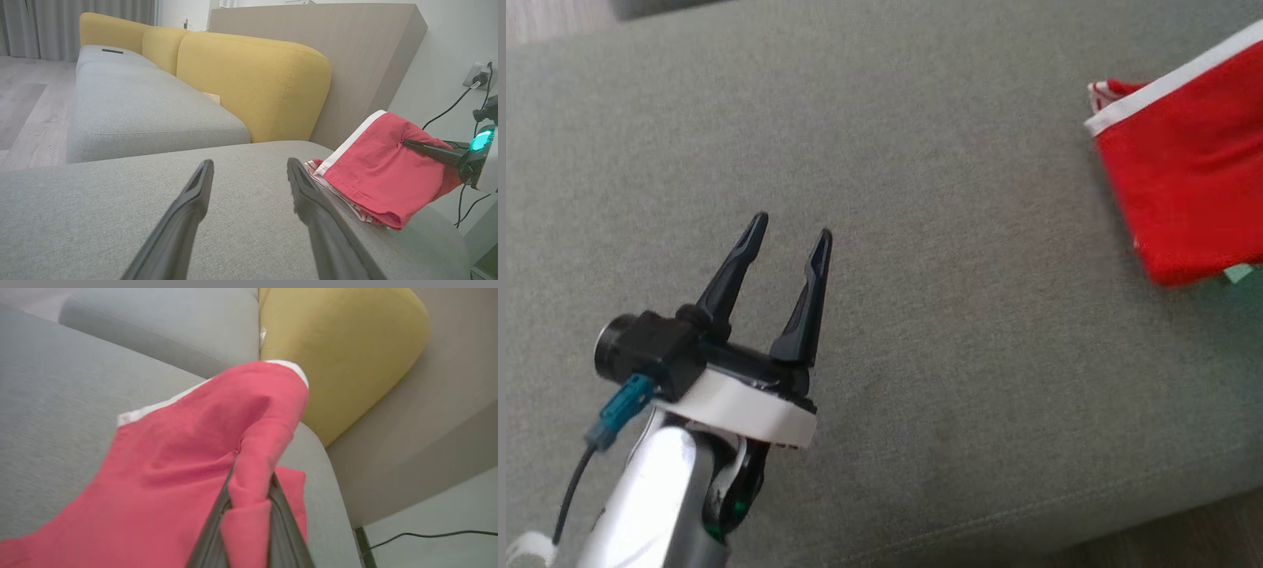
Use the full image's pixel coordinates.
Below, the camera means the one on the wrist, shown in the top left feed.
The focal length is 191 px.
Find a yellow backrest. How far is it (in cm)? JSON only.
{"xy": [252, 78], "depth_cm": 79.6}
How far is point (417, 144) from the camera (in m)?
0.30
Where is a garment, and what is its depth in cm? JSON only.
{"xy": [373, 171], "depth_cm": 32.2}
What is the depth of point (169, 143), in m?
0.56
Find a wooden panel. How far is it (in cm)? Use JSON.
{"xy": [350, 50], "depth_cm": 77.5}
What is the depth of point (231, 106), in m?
0.92
